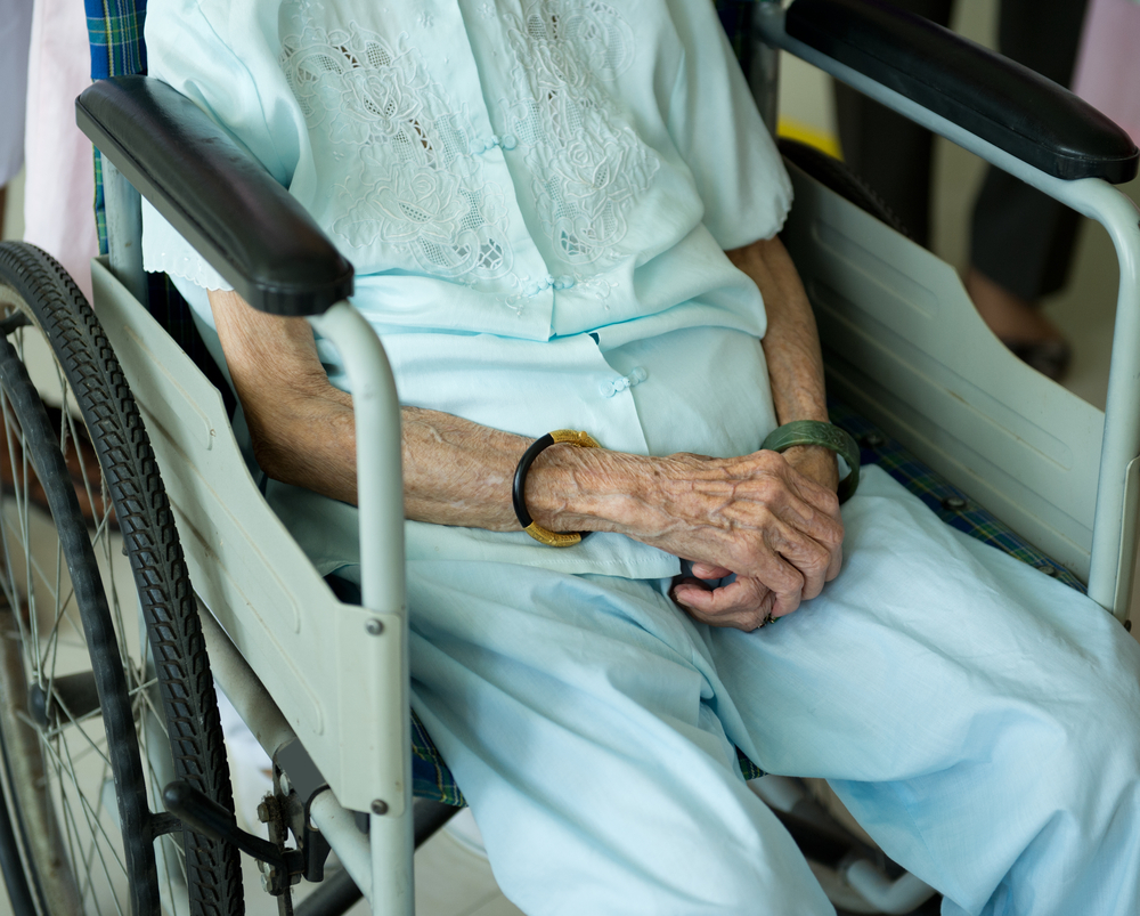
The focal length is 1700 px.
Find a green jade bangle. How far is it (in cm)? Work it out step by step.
Pixel: (823, 439)
Endpoints: (778, 427), (857, 468)
Span in the image = √((857 - 778)² + (468 - 427)²) = 89 px
True span ≈ 5.6 cm
Depth = focal length · true span / span in the image = 1700 · 5.6 / 89 = 107.0 cm
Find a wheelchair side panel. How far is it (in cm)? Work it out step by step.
Pixel: (255, 566)
Endpoints: (91, 265), (397, 812)
Span in the image = √((397 - 91)² + (812 - 265)²) = 627 px
True span ≈ 32.8 cm
Depth = focal length · true span / span in the image = 1700 · 32.8 / 627 = 88.9 cm
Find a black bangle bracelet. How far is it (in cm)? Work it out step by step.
Pixel: (522, 487)
Endpoints: (538, 541), (554, 430)
Span in the image = √((554 - 538)² + (541 - 430)²) = 112 px
True span ≈ 6.4 cm
Depth = focal length · true span / span in the image = 1700 · 6.4 / 112 = 97.1 cm
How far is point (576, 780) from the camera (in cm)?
88.1
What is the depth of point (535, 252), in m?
1.007
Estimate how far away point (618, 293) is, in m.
1.021
